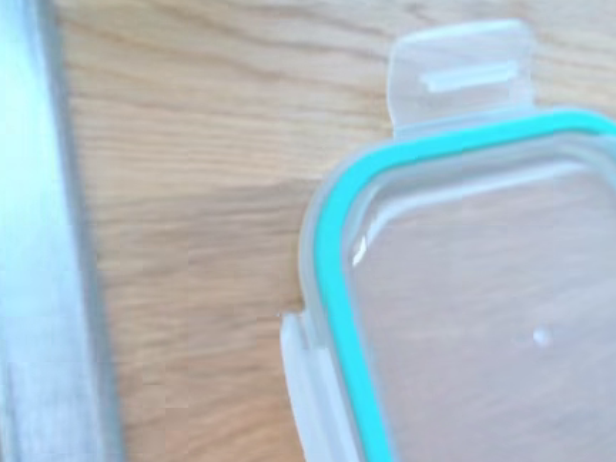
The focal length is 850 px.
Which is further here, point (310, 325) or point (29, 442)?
point (310, 325)

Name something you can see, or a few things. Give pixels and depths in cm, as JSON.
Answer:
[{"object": "lid", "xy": [518, 360], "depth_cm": 24.5}]

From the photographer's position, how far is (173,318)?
0.210 m

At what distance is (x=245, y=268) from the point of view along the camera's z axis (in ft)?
0.723

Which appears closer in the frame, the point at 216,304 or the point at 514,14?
the point at 216,304

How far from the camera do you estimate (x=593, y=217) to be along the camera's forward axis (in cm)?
26.7

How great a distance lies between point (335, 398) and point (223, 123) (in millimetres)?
78

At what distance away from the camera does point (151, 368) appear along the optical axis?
205mm

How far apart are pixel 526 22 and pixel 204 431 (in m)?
0.165

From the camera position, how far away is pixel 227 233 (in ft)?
0.725

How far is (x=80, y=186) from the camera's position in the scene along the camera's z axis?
0.208 metres

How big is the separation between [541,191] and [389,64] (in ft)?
0.198

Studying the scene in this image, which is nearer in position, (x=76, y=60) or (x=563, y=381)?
(x=76, y=60)

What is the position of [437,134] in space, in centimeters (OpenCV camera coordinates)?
(3.8, -2.8, 25.2)

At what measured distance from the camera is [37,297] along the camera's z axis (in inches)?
7.63

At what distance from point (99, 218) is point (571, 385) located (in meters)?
0.142

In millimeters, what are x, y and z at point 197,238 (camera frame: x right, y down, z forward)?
(-28, 2, 217)

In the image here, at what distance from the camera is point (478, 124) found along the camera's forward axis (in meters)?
0.259
